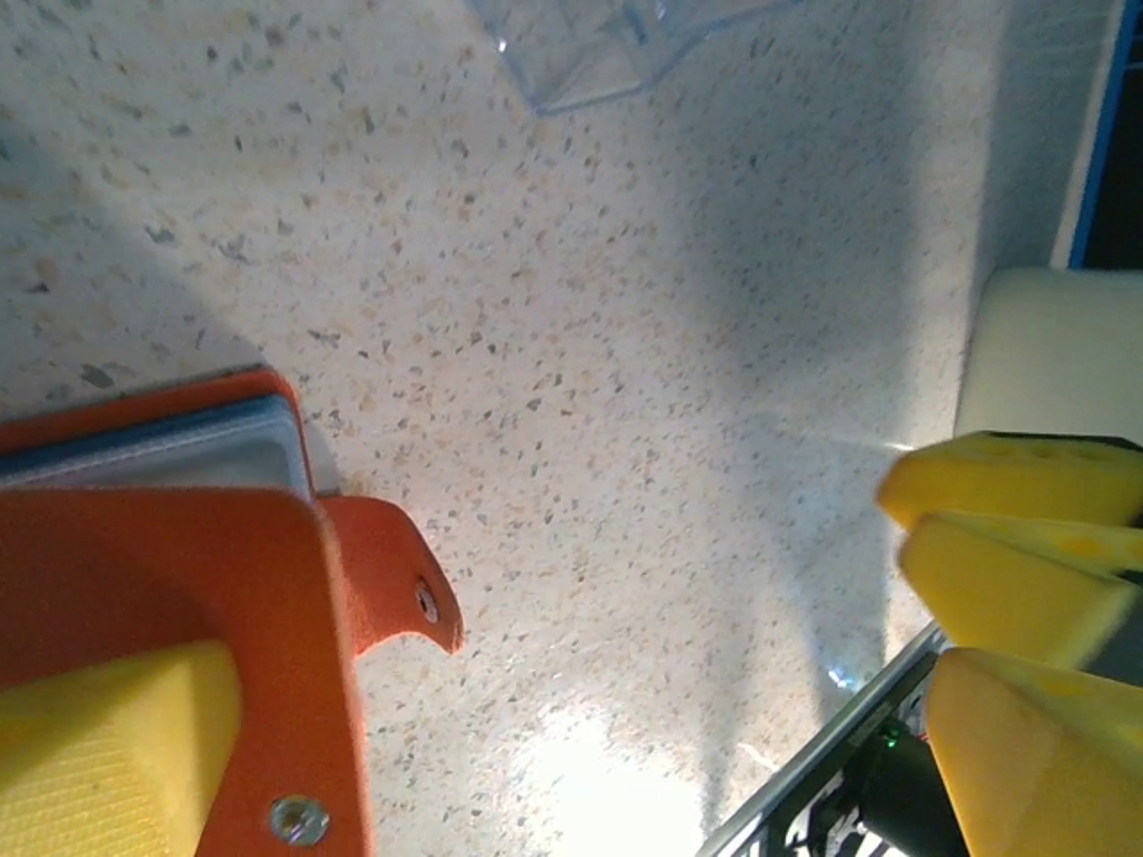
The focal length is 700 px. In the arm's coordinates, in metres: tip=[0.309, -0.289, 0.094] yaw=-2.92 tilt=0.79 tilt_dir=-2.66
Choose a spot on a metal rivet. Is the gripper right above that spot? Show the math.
Metal rivet: pixel (299, 820)
Going straight down, the gripper lands at: (333, 519)
Offset right in the picture ≈ -0.031 m
Offset up in the picture ≈ -0.022 m
Picture right, in the arm's axes = (cos(yaw), sin(yaw)) = (cos(-2.92), sin(-2.92)) = (-0.976, -0.220)
Picture up, in the arm's axes = (-sin(yaw), cos(yaw)) = (0.220, -0.976)
Move = offset right × picture right + offset up × picture up = -0.031 × (-0.976, -0.220) + (-0.022) × (0.220, -0.976) = (0.025, 0.028) m
New position = tip + move = (0.309, -0.289) + (0.025, 0.028) = (0.334, -0.261) m
Distance to move = √(0.025² + 0.028²) = 0.038 m
Lined up (within 0.02 m)? 0.038 ≥ 0.02, so no
